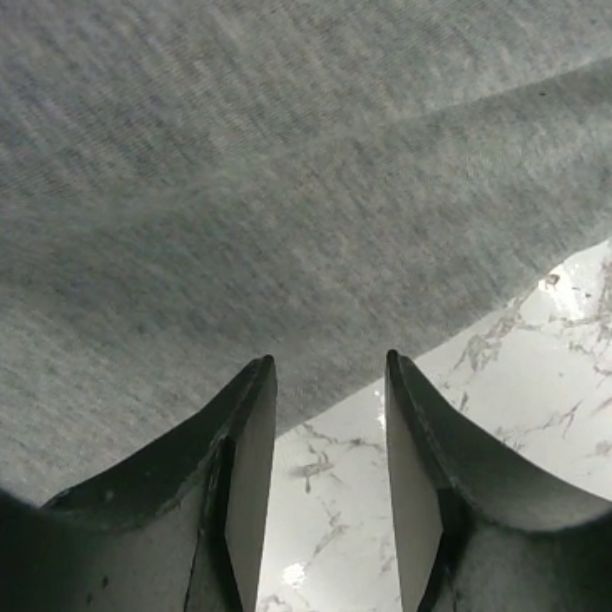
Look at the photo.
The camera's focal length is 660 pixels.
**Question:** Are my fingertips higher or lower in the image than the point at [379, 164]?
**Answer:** Lower.

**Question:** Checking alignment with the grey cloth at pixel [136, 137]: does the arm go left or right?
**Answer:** Left.

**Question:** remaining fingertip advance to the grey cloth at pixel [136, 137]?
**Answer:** 6 millimeters.

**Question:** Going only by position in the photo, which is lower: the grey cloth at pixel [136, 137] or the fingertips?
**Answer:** The fingertips.

